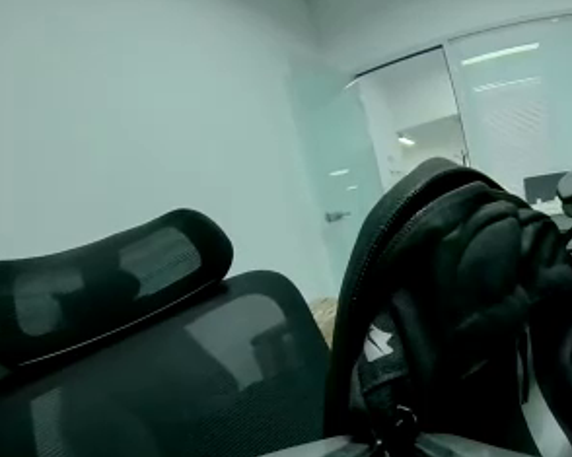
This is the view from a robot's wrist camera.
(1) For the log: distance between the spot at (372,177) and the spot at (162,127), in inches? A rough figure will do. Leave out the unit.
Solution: 79
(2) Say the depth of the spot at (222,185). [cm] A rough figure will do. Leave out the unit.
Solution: 187
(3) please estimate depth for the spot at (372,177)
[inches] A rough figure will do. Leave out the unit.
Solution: 116
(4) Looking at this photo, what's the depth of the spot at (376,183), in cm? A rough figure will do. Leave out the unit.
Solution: 295
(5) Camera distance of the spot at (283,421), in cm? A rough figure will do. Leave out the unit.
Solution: 34
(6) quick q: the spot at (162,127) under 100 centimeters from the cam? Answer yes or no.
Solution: No.
